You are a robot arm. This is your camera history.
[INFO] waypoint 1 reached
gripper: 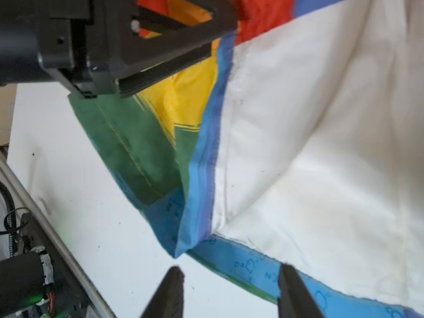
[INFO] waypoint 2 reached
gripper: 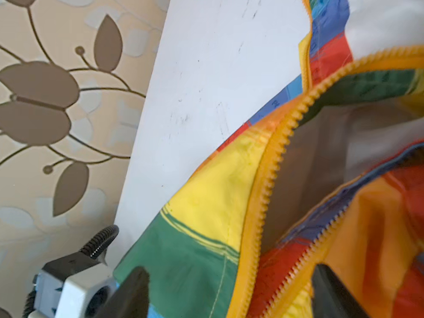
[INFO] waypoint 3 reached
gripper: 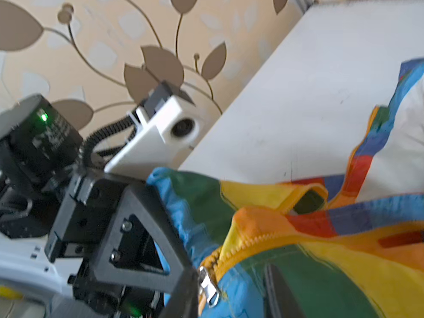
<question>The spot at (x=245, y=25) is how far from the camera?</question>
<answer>30.9 inches</answer>
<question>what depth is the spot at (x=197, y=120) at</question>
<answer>9.6 inches</answer>
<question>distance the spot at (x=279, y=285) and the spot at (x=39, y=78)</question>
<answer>27.8 inches</answer>
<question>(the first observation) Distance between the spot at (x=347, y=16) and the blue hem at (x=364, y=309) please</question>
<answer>5.7 inches</answer>
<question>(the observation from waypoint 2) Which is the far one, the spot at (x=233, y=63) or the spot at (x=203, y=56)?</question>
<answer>the spot at (x=203, y=56)</answer>
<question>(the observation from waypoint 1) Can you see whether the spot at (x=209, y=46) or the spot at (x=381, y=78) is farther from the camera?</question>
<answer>the spot at (x=209, y=46)</answer>
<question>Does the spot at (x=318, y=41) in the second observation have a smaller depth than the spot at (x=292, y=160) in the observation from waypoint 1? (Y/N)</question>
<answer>N</answer>
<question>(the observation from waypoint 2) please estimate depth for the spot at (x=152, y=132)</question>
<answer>20.8 inches</answer>
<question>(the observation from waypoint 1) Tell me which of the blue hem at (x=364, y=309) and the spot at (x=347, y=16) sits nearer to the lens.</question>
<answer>the spot at (x=347, y=16)</answer>
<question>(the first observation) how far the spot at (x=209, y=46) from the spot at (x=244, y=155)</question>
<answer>2.7 inches</answer>
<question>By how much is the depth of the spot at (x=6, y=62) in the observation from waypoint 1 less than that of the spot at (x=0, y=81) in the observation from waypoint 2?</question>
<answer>14.8 inches</answer>
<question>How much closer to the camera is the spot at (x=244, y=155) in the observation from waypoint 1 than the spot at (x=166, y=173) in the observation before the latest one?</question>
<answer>11.2 inches</answer>
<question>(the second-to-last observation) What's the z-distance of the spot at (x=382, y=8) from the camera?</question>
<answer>6.4 inches</answer>
